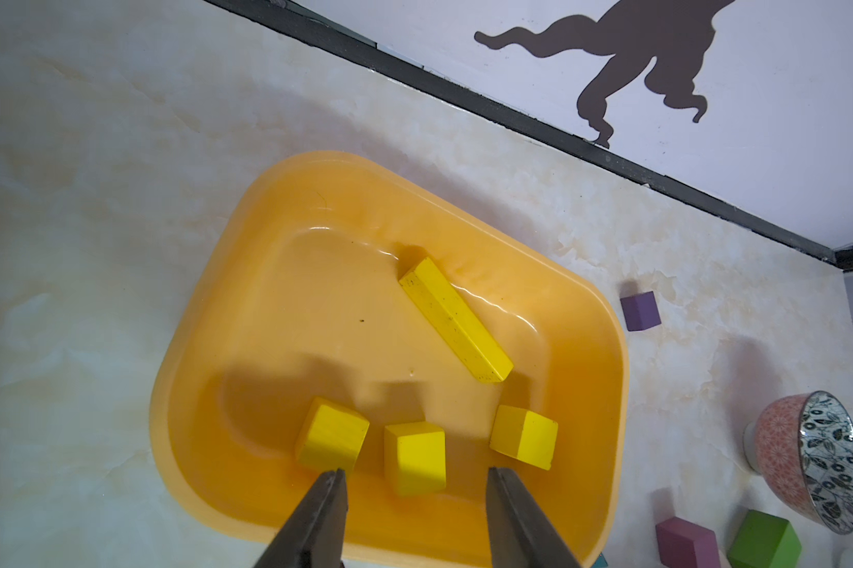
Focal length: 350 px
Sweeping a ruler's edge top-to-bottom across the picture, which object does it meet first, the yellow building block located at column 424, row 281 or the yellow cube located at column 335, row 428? The yellow building block.
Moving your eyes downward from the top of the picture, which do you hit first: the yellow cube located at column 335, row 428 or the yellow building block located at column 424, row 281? The yellow building block.
